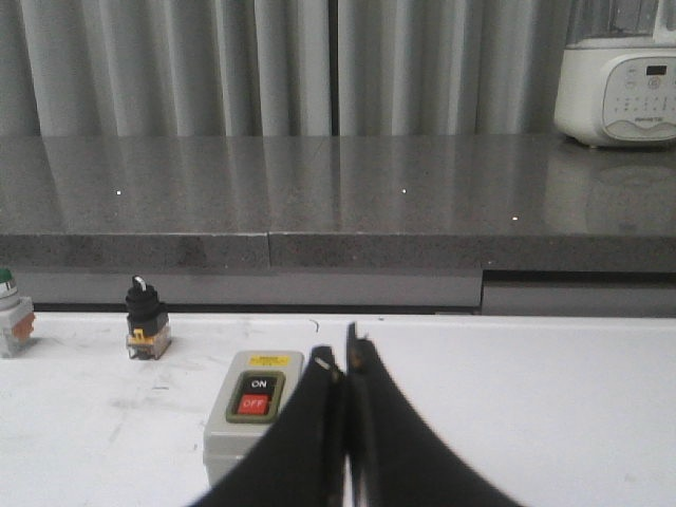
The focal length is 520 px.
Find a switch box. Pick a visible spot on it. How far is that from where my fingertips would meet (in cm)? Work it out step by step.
Where the fingertips would meet: at (348, 383), depth ≈ 11.7 cm
Switch box: at (261, 379), depth ≈ 37.1 cm
Ahead = object depth - fingertip depth = 37.1 - 11.7 = 25.4 cm
Right of the fingertips ≈ -5.5 cm
Down from the fingertips ≈ 6.7 cm
Distance = √(ahead² + right² + down²) = √(25.4² + (-5.5)² + 6.7²) = 26.8 cm
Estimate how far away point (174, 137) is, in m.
1.113
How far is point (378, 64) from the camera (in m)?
1.087
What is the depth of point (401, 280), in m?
0.554
